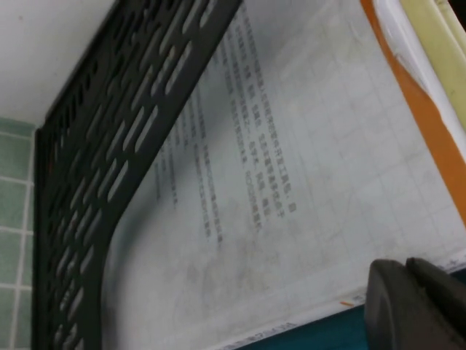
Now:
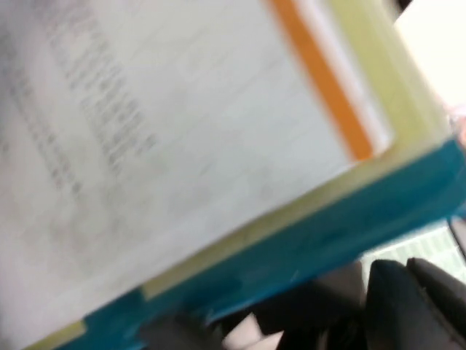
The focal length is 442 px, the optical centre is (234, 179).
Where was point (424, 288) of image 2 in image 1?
on the gripper
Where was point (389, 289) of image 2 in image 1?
on the gripper
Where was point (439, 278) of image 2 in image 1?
on the gripper
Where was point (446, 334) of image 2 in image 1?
on the gripper
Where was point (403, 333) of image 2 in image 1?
on the gripper
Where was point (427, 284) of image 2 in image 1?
on the gripper
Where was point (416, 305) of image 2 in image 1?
on the gripper
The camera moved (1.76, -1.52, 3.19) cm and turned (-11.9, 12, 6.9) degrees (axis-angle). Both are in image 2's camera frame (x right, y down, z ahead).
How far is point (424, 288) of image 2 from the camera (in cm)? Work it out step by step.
In image 1: it moves with the camera, so can't triangulate
Estimated depth ≈ 9.8 cm
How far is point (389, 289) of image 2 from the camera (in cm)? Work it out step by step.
In image 1: it moves with the camera, so can't triangulate
Estimated depth ≈ 9.9 cm
